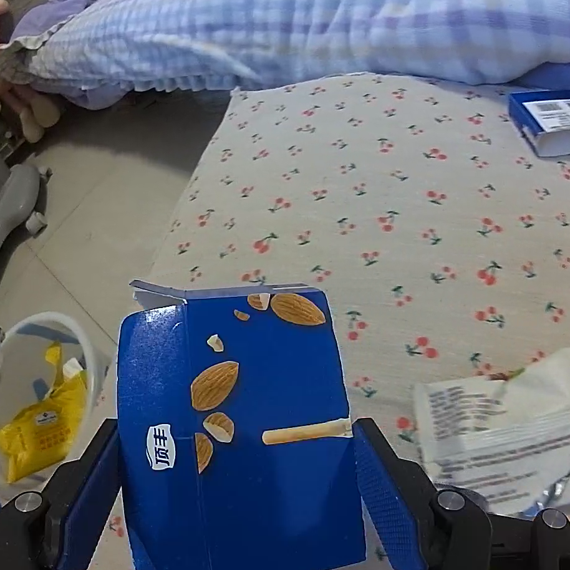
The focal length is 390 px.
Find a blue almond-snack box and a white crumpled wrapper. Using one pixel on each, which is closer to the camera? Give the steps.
Blue almond-snack box: at (238, 436), depth ≈ 10.5 cm
White crumpled wrapper: at (512, 430), depth ≈ 13.9 cm
Depths: 10.5 < 13.9
Closer: blue almond-snack box
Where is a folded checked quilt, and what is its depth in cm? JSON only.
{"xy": [332, 12], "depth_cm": 31.8}
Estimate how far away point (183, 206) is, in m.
0.329
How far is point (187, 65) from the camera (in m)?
0.533
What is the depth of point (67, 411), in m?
0.332
